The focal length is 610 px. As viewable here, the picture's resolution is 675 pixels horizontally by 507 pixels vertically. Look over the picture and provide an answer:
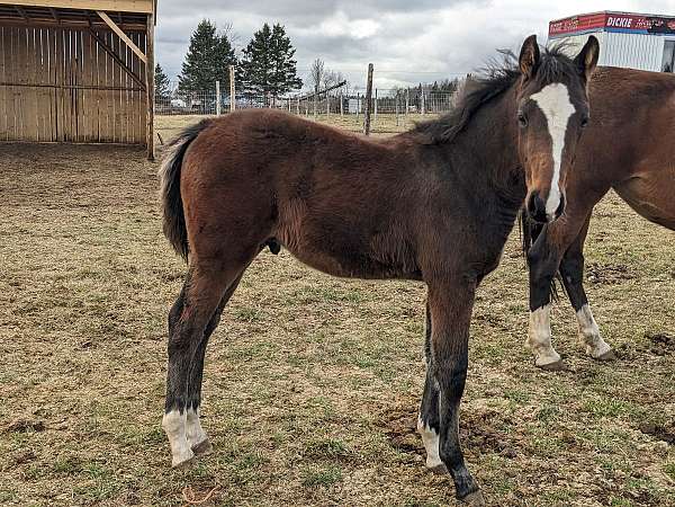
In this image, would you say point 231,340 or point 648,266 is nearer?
point 231,340

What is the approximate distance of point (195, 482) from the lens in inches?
117

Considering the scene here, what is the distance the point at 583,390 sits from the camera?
4.07 metres

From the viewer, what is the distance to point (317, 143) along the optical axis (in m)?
3.01

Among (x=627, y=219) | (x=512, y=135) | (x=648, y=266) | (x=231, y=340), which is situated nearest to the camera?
(x=512, y=135)

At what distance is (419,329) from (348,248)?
2.20 m

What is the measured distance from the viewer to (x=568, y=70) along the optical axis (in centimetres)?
253

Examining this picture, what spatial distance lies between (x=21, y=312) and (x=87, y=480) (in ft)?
8.50

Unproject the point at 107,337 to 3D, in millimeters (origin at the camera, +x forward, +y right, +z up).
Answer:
(4648, -1761, -642)

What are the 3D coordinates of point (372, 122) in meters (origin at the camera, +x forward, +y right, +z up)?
(23.67, 1.38, 5.11)

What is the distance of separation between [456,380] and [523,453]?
2.56 ft

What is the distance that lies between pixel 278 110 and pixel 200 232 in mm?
769

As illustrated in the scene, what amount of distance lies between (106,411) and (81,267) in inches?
124

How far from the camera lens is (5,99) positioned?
14.1 m

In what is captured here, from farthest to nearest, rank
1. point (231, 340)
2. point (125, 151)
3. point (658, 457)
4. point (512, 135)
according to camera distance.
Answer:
point (125, 151), point (231, 340), point (658, 457), point (512, 135)

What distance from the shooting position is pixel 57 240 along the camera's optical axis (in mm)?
7410

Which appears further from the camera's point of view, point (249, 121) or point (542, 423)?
point (542, 423)

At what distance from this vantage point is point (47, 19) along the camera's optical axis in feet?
43.9

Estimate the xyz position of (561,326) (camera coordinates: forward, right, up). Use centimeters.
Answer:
(521, 193, -62)

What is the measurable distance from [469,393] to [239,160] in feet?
7.06

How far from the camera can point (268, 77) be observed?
46.2 metres

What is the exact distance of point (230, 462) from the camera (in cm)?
314
